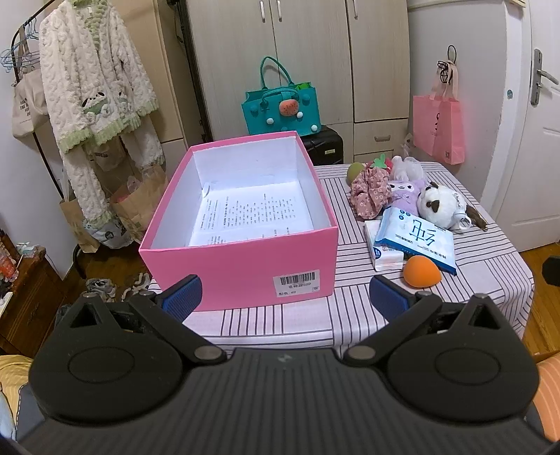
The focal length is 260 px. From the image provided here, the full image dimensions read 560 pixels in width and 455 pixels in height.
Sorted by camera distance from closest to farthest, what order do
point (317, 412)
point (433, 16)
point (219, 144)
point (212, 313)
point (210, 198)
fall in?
point (317, 412), point (212, 313), point (219, 144), point (210, 198), point (433, 16)

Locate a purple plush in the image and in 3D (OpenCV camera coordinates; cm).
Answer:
(408, 191), at (20.7, -4.2, 39.5)

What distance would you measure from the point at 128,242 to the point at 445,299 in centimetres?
131.6

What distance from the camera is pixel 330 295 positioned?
0.297 meters

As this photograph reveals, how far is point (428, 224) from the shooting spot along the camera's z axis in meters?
0.335

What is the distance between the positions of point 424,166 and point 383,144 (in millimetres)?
857

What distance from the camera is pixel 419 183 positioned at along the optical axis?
41.7cm

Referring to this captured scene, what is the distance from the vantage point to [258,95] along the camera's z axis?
100.1 cm

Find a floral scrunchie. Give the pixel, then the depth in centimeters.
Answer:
(371, 194), 38.0 centimeters

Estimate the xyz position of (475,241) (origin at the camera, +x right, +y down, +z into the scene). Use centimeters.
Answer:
(30.5, 3.9, 33.0)

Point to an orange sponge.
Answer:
(422, 271)

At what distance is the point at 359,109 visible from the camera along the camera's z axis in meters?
1.171

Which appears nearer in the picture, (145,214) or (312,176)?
(312,176)

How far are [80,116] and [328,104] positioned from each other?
3.401 ft

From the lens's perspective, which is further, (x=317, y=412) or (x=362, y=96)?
(x=362, y=96)

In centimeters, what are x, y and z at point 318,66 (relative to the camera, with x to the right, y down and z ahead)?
(16.0, -66.9, 102.0)

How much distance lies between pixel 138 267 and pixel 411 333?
56.89 inches

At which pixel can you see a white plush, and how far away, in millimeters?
[439, 207], 327 millimeters

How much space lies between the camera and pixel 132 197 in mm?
981

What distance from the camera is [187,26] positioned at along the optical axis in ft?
2.920

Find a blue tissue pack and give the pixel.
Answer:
(417, 240)

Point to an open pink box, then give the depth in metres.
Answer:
(242, 259), 0.242 metres

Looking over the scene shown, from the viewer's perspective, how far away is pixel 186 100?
1195 millimetres
